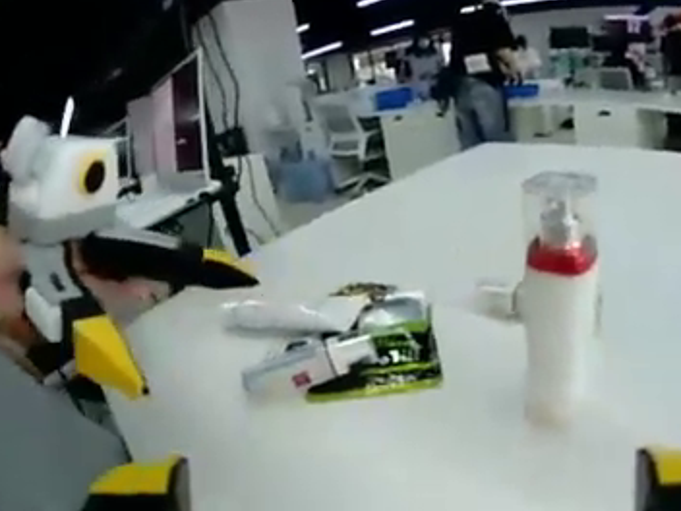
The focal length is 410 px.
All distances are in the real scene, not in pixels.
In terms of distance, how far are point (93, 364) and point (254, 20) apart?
497.4 centimetres

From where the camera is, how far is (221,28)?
4.058 m

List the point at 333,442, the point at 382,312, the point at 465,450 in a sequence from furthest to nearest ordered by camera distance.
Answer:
the point at 382,312 → the point at 333,442 → the point at 465,450

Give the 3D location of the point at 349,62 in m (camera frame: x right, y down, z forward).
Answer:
(0.034, -2.679, 5.220)

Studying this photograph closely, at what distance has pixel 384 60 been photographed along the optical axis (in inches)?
197.20

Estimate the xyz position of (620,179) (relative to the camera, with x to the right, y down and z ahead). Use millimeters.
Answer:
(533, -159, 642)

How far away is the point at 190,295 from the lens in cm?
62.4

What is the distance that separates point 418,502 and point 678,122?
317.9 cm

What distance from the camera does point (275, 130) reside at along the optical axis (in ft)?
14.008

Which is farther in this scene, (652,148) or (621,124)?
(652,148)

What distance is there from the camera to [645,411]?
0.208m

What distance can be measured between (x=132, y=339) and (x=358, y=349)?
0.376 meters

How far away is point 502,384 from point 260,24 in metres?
4.965

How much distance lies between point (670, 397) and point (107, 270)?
41.7 centimetres

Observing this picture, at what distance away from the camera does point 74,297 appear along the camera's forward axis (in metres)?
0.191

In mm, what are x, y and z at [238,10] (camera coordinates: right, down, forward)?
(-1297, -2826, 4018)

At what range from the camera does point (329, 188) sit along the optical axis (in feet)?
12.212

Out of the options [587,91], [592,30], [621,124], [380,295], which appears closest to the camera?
[380,295]

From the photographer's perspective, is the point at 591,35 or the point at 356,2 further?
the point at 356,2

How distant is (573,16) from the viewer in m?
4.497

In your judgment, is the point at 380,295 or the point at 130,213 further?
the point at 130,213

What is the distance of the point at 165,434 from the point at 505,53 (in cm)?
249.8

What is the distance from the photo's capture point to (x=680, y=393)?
206 mm
